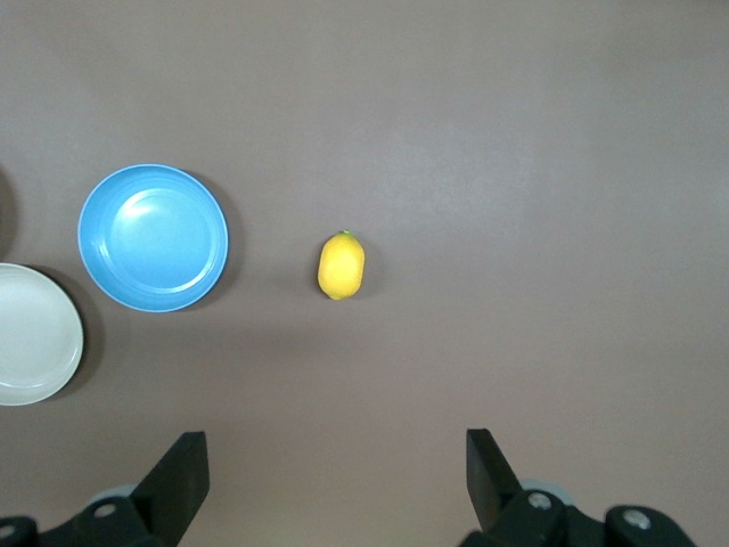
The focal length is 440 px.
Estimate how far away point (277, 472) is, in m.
0.657
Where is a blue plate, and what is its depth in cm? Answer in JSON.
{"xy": [154, 238], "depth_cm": 60.2}
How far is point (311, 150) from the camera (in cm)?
60.1
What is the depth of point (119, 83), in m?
0.583
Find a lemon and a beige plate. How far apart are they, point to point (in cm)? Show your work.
Lemon: pixel (340, 266), depth ≈ 56.1 cm
Beige plate: pixel (34, 333), depth ≈ 60.8 cm
Offset across the image ≈ 43.8 cm
Depth offset = 60.8 - 56.1 = 4.7 cm
Distance = √(offset across the image² + depth offset²) = √(43.8² + 4.7²) = 44.1 cm
